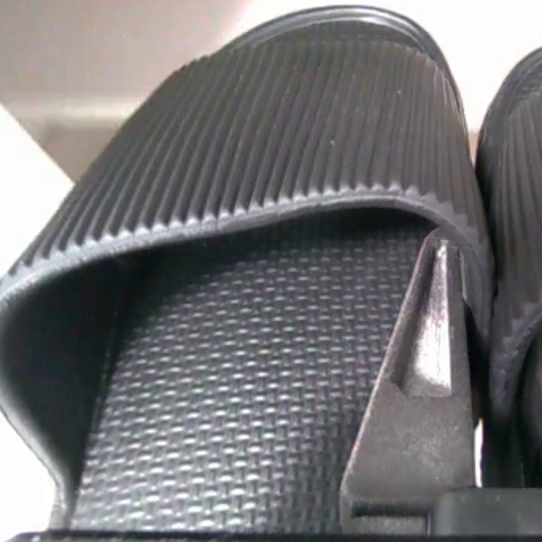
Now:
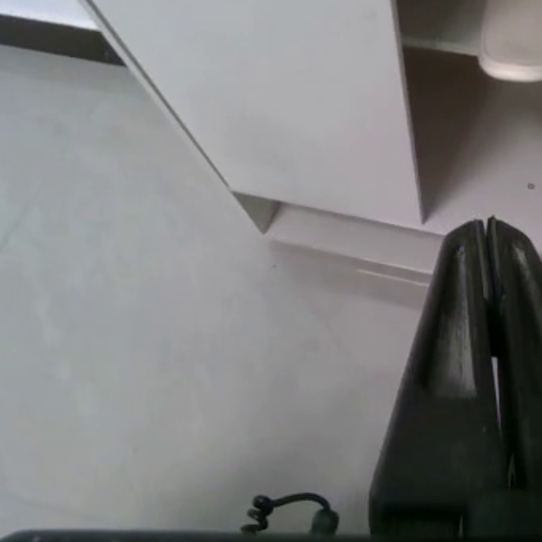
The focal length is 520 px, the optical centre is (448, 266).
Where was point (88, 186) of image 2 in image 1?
out of view
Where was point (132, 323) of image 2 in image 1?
out of view
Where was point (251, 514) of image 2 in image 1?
out of view
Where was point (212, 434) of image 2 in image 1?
out of view
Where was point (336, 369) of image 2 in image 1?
out of view
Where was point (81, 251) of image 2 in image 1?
out of view
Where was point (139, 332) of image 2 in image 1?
out of view
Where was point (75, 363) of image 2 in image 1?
out of view
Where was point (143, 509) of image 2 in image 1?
out of view
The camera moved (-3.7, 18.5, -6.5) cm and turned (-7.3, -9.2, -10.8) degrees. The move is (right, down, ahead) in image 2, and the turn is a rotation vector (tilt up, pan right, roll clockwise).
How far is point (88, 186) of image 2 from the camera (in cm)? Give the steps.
Match in image 1: out of view, so can't triangulate
Depth ≈ 100.9 cm
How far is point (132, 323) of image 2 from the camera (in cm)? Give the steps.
Match in image 1: out of view, so can't triangulate
Depth ≈ 86.2 cm
